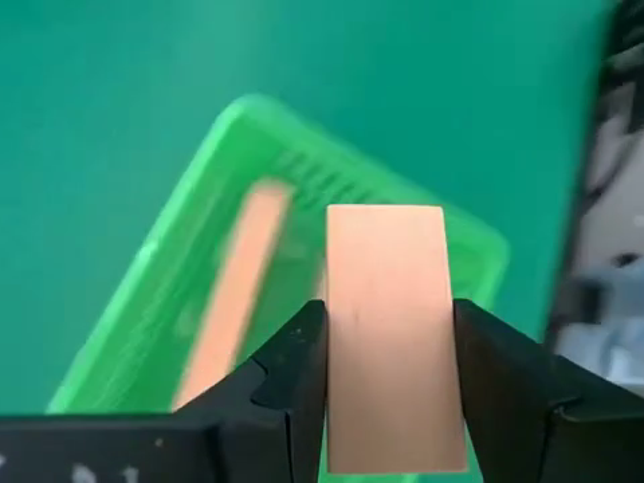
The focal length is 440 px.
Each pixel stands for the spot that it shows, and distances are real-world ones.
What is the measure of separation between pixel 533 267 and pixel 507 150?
6.2 cm

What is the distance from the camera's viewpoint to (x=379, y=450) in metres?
0.083

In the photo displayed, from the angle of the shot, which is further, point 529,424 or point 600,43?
point 600,43

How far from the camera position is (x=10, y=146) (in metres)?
0.174

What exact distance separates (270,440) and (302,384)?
0.59 inches

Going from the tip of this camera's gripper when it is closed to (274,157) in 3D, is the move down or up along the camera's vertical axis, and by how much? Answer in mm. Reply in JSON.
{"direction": "up", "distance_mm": 50}

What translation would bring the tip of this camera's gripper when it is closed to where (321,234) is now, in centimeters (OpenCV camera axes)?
(-1.7, -2.3, 8.5)

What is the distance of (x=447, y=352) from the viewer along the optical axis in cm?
8.7

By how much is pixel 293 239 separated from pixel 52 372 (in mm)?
106

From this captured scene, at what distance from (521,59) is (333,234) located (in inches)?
7.61

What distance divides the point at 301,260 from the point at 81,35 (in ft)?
0.425

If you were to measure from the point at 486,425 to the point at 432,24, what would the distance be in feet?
0.667

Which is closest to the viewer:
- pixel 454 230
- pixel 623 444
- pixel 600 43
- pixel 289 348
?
pixel 623 444

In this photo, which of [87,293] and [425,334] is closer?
[425,334]

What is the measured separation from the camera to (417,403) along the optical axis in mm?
84

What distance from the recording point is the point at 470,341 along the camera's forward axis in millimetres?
83

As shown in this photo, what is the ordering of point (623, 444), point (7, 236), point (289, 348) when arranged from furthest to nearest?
1. point (7, 236)
2. point (289, 348)
3. point (623, 444)

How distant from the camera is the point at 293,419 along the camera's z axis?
0.062 metres

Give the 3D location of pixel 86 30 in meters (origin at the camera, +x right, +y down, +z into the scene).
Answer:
(-0.096, -0.087, 0.184)

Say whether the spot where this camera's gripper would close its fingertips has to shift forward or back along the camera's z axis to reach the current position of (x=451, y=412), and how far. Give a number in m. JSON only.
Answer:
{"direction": "back", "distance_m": 0.025}

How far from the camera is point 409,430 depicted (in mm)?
83

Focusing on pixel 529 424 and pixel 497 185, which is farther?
pixel 497 185

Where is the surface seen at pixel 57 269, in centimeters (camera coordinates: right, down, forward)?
(-10.3, 1.1, 17.4)

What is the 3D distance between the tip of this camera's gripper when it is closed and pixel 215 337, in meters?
0.069

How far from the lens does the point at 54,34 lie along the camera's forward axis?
0.594 feet

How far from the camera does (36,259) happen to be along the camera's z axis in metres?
0.173

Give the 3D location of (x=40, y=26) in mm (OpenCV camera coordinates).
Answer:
(-112, -86, 180)
